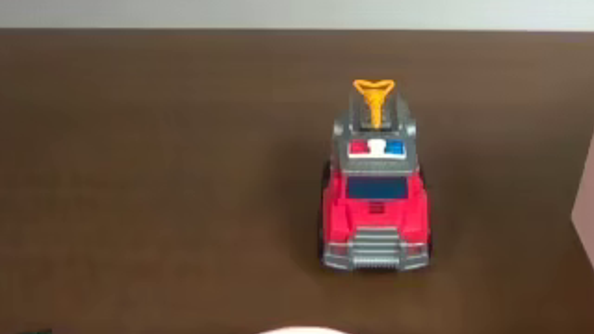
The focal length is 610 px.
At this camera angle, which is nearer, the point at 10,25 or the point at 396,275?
the point at 396,275

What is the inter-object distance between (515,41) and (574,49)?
57mm

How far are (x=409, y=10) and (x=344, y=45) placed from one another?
0.263 ft

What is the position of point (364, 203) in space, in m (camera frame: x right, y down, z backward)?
(0.037, 0.019, -0.324)

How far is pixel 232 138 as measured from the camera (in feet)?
1.526

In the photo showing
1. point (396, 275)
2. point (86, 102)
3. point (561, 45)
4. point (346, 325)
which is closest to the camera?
point (346, 325)

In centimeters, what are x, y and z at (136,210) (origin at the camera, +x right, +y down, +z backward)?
(-10.3, 2.8, -40.1)

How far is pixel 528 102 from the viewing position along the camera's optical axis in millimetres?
482

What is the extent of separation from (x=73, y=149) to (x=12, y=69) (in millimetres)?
171

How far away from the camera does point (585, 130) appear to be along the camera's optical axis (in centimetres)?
44.7

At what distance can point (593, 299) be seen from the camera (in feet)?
1.033

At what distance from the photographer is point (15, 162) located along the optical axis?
1.496 feet

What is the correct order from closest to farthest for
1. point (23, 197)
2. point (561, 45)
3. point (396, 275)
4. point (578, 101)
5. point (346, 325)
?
point (346, 325)
point (396, 275)
point (23, 197)
point (578, 101)
point (561, 45)

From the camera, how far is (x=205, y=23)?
639 millimetres

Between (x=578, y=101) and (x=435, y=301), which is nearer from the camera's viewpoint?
(x=435, y=301)

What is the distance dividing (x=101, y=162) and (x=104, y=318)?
0.151 m

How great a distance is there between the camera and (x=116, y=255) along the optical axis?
1.212ft

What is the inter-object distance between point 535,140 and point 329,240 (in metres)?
0.202

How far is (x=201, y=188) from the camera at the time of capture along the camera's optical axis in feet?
1.369

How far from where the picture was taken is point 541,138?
0.441 meters

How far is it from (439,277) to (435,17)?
1.154 ft

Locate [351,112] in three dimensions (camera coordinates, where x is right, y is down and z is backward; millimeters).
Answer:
(32, -32, -349)

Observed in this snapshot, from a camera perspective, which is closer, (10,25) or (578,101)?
(578,101)
